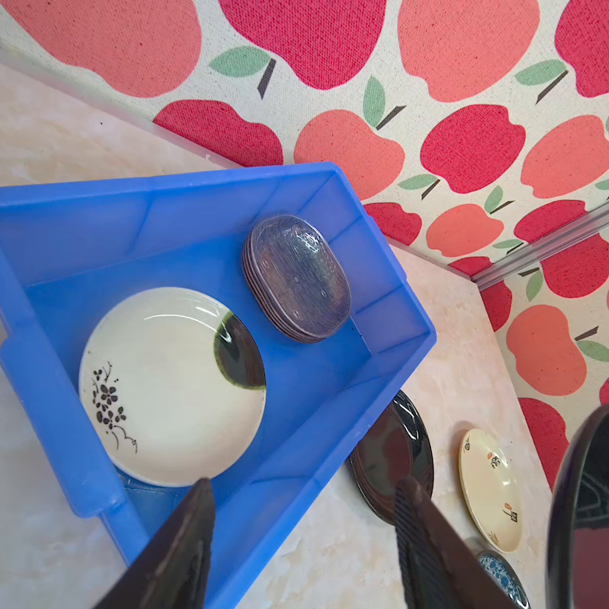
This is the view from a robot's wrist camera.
Q: If x were measured leftward from the right edge, which of the blue plastic bin at (68, 246) and the image centre would have the higher x, the centre or the object?
A: the centre B: the object
A: B
Q: If this photo were printed and then turned round through a full circle, which side would the blue plastic bin at (68, 246) be on, left or right?
A: right B: left
A: B
